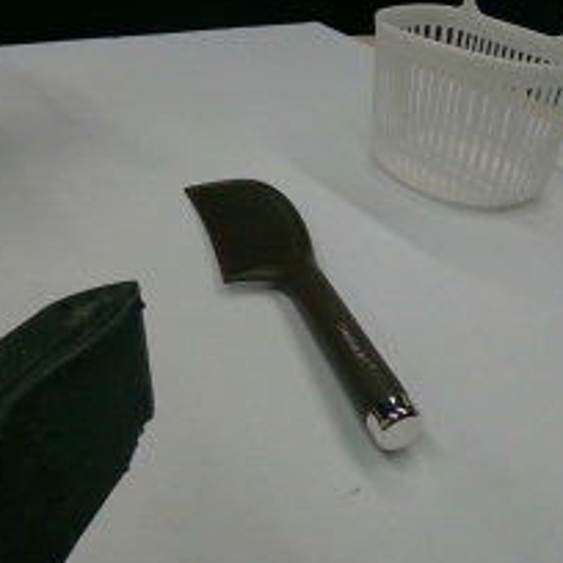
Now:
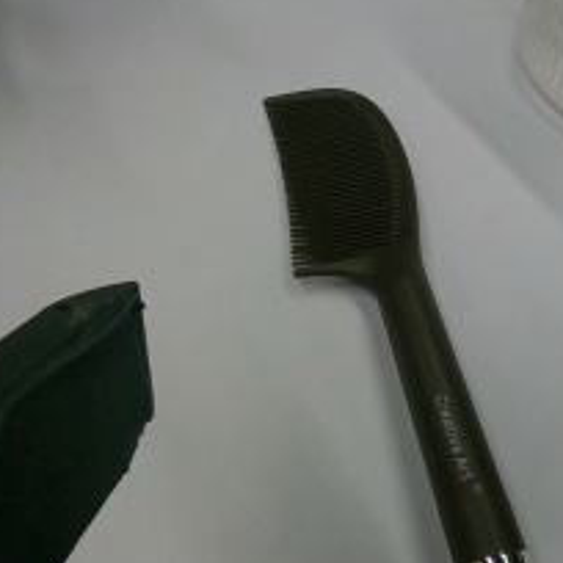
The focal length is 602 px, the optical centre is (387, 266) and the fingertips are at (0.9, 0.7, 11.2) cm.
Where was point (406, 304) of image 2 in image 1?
[309, 285]
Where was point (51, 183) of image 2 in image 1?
[12, 246]
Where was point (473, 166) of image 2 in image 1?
[347, 218]
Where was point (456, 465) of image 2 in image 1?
[357, 357]
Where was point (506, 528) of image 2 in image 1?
[392, 384]
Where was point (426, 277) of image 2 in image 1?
[322, 272]
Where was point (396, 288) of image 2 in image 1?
[300, 278]
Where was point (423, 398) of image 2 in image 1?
[328, 331]
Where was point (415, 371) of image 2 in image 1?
[320, 318]
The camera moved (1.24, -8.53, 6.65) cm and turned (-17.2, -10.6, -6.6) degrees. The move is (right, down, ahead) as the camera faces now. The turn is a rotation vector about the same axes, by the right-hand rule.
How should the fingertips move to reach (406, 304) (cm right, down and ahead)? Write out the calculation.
In image 1: (309, 285)
Lens distortion: small
With the camera's turn undone = (309, 285) rotated by (17.2, 10.6, 6.6) degrees = (430, 98)
Parallax in y = 98 - 304 = -206 px
Pixels from centre = 98 - 266 = -168 px
Depth = (focal length * move down - pixels from centre * move ahead) / parallax = (602 * (-8.53) - (-168) * 6.65) / (-206) = (-5135.06 - (-1117.2)) / (-206) = -4017.86 / (-206) = 19.5 cm
Right of the camera = (x - centre x) * depth / focal length = (406 - 387) * 19.5 / 602 = 0.6 cm
Down from the camera = (y - centre y) * depth / focal length = (304 - 266) * 19.5 / 602 = 1.2 cm
From the fingertips = (right, down, depth) - fingertips = (0.6, 1.2, 19.5) - (0.9, 0.7, 11.2) = (-0.3, 0.5, 8.3) cm
Between the fingers? no
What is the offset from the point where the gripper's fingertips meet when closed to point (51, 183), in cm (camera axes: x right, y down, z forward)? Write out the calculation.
In image 1: (12, 246)
Lens distortion: small
With the camera's turn undone = (12, 246) rotated by (17.2, 10.6, 6.6) degrees = (149, 31)
Parallax in y = 31 - 183 = -152 px
Pixels from centre = 31 - 266 = -235 px
Depth = (focal length * move down - pixels from centre * move ahead) / parallax = (602 * (-8.53) - (-235) * 6.65) / (-152) = (-5135.06 - (-1562.75)) / (-152) = -3572.31 / (-152) = 23.5 cm
Right of the camera = (x - centre x) * depth / focal length = (51 - 387) * 23.5 / 602 = -13.1 cm
Down from the camera = (y - centre y) * depth / focal length = (183 - 266) * 23.5 / 602 = -3.2 cm
From the fingertips = (right, down, depth) - fingertips = (-13.1, -3.2, 23.5) - (0.9, 0.7, 11.2) = (-14.0, -3.9, 12.3) cm
Between the fingers? no
